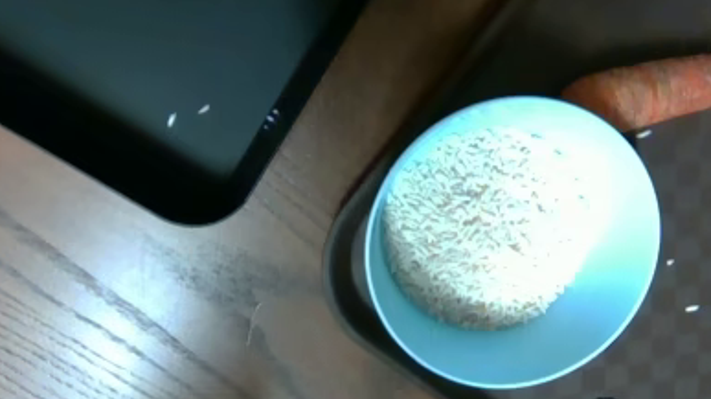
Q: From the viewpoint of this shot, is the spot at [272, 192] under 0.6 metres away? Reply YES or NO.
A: YES
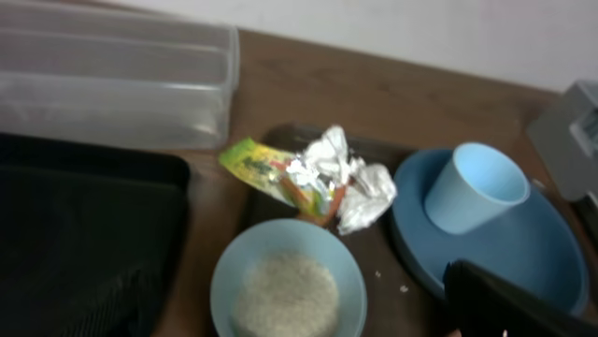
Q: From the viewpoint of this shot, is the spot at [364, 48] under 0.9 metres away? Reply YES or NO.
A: YES
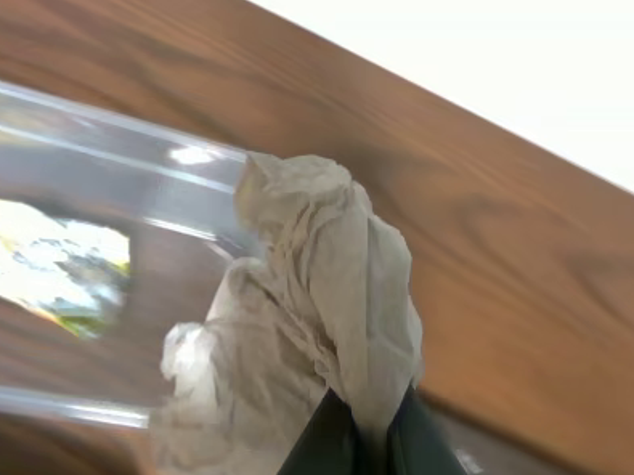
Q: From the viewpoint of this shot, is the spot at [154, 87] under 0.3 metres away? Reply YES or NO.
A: NO
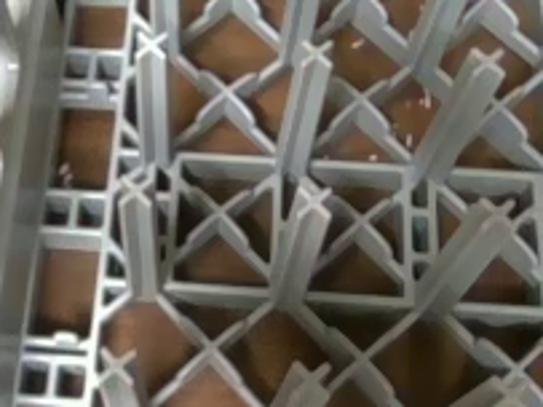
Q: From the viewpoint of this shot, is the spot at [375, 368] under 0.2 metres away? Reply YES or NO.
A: NO
